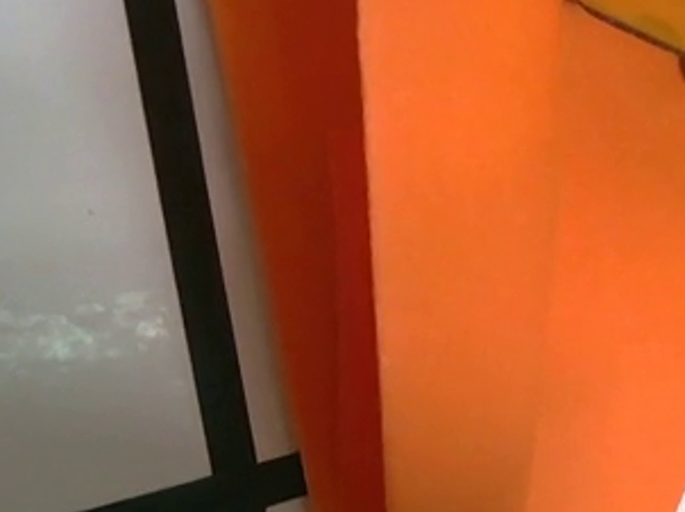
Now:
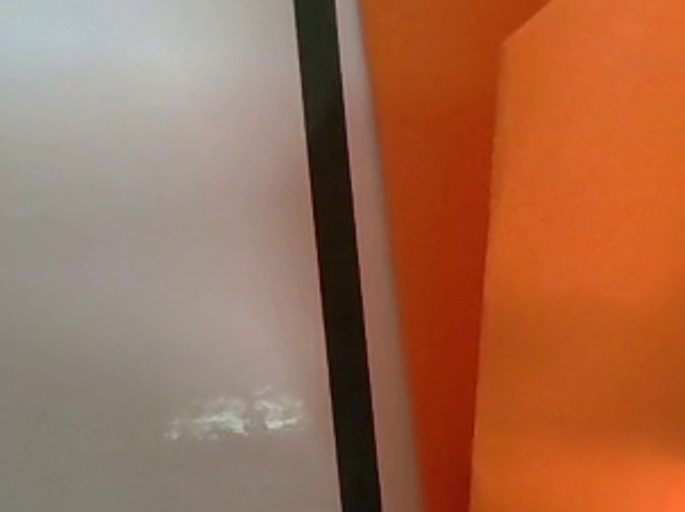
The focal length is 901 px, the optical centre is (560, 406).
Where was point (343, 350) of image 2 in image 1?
out of view
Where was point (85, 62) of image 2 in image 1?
out of view
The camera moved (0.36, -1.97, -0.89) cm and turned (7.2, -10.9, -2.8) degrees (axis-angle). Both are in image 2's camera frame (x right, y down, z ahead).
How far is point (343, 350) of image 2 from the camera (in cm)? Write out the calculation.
Match in image 1: out of view, so can't triangulate
Depth ≈ 8.4 cm
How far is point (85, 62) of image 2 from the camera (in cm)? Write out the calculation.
Match in image 1: out of view, so can't triangulate
Depth ≈ 7.2 cm
